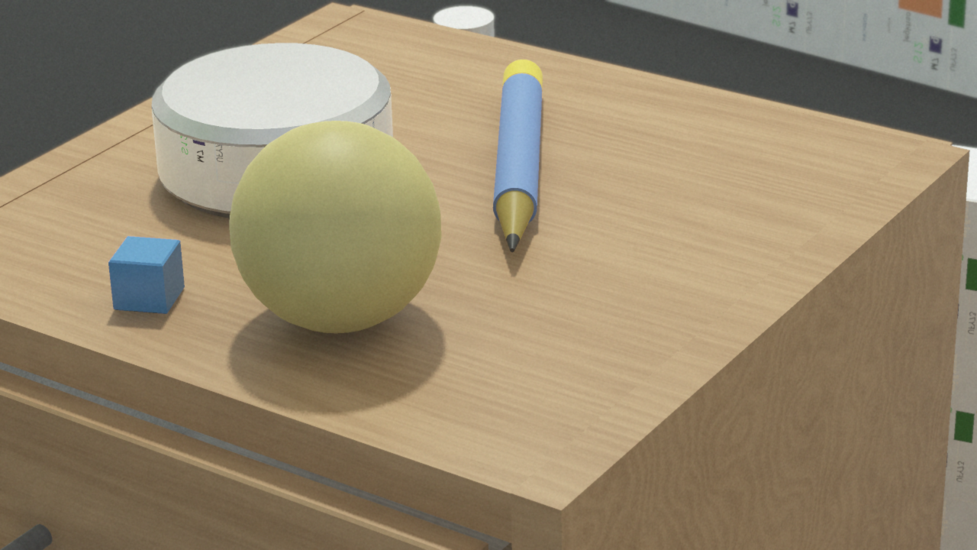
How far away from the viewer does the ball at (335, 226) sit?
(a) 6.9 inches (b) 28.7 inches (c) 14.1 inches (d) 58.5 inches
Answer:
(b) 28.7 inches
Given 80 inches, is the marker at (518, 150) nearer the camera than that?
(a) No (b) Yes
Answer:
(b) Yes
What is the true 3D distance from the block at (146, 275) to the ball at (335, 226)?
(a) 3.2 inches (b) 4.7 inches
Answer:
(a) 3.2 inches
